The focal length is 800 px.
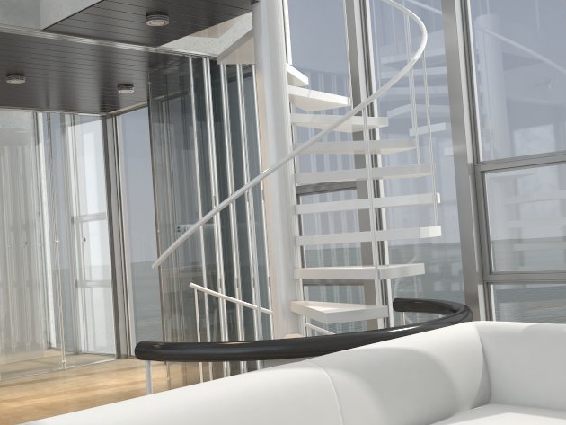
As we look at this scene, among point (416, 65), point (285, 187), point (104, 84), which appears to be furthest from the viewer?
point (104, 84)

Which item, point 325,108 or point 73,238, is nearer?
point 325,108

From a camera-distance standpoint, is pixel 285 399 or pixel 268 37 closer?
pixel 285 399

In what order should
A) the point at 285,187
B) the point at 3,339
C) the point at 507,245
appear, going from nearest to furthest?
the point at 285,187
the point at 507,245
the point at 3,339

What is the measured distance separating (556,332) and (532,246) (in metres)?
1.81

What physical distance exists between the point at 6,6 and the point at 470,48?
314 cm

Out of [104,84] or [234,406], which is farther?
[104,84]

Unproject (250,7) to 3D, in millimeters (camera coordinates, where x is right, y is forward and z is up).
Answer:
(-211, 5140, 1324)

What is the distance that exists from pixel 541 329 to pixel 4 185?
5.94 metres

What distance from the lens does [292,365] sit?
3051 mm

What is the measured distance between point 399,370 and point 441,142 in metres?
2.82

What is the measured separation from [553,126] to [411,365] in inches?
97.4

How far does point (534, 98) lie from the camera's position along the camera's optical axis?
17.2ft

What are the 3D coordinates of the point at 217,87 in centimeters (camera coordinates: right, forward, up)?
(-53, 649, 102)

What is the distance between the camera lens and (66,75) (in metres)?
6.74

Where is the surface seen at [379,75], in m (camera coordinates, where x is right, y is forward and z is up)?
(0.75, 6.17, 1.06)

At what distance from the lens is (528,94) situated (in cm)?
526

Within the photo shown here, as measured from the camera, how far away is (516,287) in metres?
5.38

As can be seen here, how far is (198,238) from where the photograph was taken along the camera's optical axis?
6.23 m

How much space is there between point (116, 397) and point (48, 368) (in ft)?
6.34

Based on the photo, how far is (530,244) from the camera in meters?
5.29

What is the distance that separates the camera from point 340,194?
650cm

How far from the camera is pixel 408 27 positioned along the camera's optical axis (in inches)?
211
